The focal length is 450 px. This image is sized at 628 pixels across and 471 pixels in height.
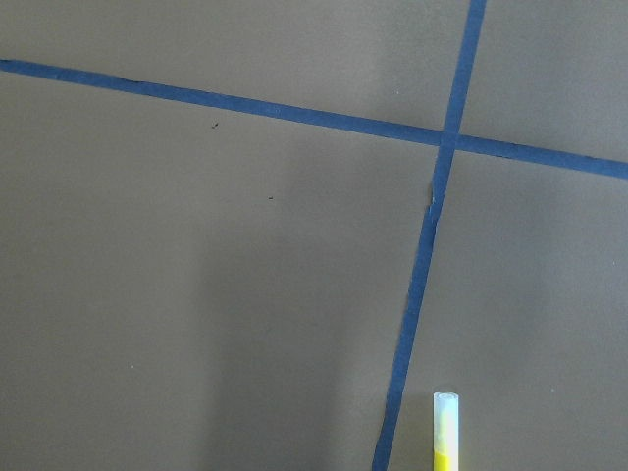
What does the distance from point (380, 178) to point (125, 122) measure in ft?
0.622

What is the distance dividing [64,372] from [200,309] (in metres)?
0.116

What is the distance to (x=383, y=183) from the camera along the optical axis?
308 mm

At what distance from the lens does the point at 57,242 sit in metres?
0.337

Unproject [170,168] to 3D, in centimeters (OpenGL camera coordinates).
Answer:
(-10.4, 4.7, -32.7)

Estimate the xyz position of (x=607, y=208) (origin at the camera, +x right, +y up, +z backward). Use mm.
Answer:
(187, 16, -290)

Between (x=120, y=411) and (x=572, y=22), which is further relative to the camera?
(x=120, y=411)

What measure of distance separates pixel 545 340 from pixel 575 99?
0.158 m

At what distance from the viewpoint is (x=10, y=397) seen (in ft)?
1.117

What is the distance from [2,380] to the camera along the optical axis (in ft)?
1.120

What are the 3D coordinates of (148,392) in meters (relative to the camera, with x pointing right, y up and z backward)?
(-0.120, -0.114, -0.327)

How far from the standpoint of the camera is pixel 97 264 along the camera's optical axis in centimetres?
33.3

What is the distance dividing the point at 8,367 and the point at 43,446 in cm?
6.5

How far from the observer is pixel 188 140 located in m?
0.325

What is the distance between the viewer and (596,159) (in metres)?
0.291

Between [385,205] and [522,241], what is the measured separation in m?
0.092

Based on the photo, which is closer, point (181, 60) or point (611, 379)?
point (611, 379)

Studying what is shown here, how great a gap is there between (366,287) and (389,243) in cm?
3.4

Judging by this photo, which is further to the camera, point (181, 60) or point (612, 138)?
point (181, 60)

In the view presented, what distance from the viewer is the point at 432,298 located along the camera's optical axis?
303 millimetres

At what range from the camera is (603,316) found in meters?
0.290
